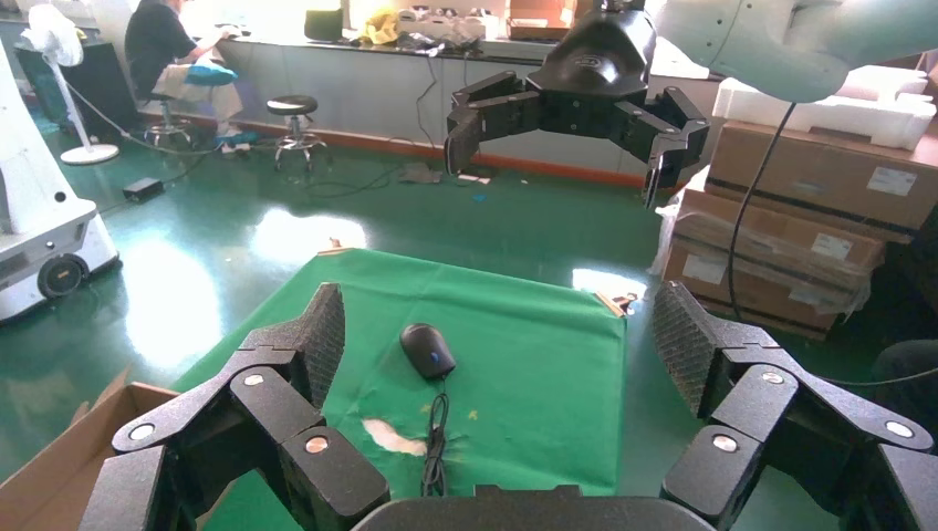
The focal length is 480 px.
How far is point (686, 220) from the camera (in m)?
1.992
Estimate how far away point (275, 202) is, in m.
2.823
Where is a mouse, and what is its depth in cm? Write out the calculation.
Pixel: (428, 349)
Edges: (409, 361), (444, 341)
Apparent span = sqrt((444 - 409)^2 + (361 - 341)^2) = 40 px
Physical span: about 6.0 cm
Depth = focal length * physical span / apparent span = 480 * 6.0 / 40 = 72.0 cm
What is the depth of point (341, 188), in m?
3.010
